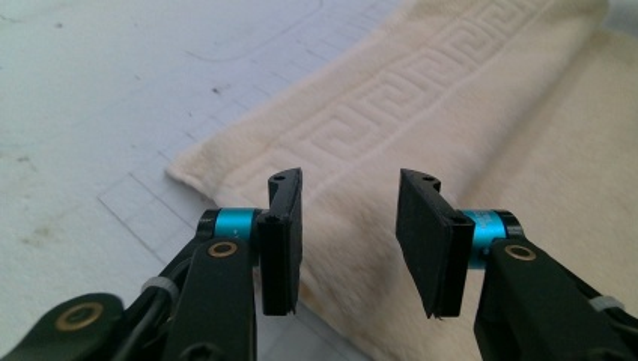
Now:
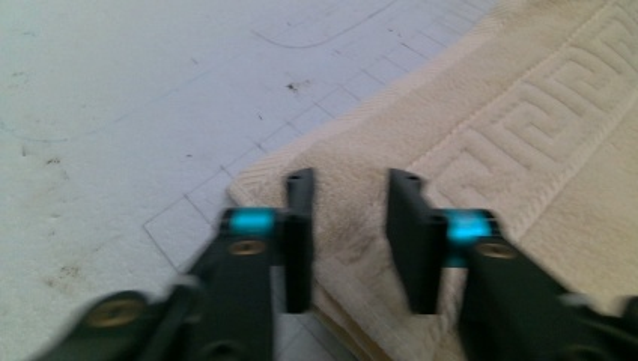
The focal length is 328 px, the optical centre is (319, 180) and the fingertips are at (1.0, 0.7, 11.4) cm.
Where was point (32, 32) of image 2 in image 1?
[0, 65]
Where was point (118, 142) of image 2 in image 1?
[75, 141]
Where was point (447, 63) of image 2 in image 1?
[340, 62]
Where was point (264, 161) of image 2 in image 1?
[192, 146]
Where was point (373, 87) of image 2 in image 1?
[281, 85]
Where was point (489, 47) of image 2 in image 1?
[373, 48]
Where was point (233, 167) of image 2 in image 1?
[169, 152]
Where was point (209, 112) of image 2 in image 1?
[149, 114]
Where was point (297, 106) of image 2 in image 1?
[219, 104]
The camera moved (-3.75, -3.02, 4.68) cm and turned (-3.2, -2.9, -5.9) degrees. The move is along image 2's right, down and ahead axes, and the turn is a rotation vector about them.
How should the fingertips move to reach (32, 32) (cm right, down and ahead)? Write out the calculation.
Match in image 1: (0, 65)
Lens distortion: small
With the camera's turn undone = (0, 65) rotated by (3.2, 2.9, 5.9) degrees = (38, 19)
Shift in y = 19 − 32 = -13 px
Pixels from centre = 19 − 180 = -161 px
Depth = (focal length × move down − pixels from centre × move ahead) ÷ shift = (328 × (-3.02) − (-161) × 4.68) ÷ (-13) = (-990.56 − (-753.48)) ÷ (-13) = -237.08 ÷ (-13) = 18.2 cm
Right of the camera ≈ -16.1 cm
Down from the camera ≈ -8.4 cm
Offset = (right, down, depth) − fingertips = (-16.1, -8.4, 18.2) − (1.0, 0.7, 11.4) = (-17.1, -9.1, 6.8) cm
Would the fingertips close on that exact spot? no
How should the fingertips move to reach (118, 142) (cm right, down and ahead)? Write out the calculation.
Match in image 1: (75, 141)
Lens distortion: small
With the camera's turn undone = (75, 141) rotated by (3.2, 2.9, 5.9) degrees = (104, 100)
Shift in y = 100 − 142 = -42 px
Pixels from centre = 100 − 180 = -80 px
Depth = (focal length × move down − pixels from centre × move ahead) ÷ shift = (328 × (-3.02) − (-80) × 4.68) ÷ (-42) = (-990.56 − (-374.4)) ÷ (-42) = -616.16 ÷ (-42) = 14.7 cm
Right of the camera = (x − centre x) × depth ÷ focal length = (118 − 319) × 14.7 ÷ 328 = -9.0 cm
Down from the camera = (y − centre y) × depth ÷ focal length = (142 − 180) × 14.7 ÷ 328 = -1.7 cm
Offset = (right, down, depth) − fingertips = (-9.0, -1.7, 14.7) − (1.0, 0.7, 11.4) = (-10.0, -2.4, 3.3) cm
Would the fingertips close on that exact spot? no
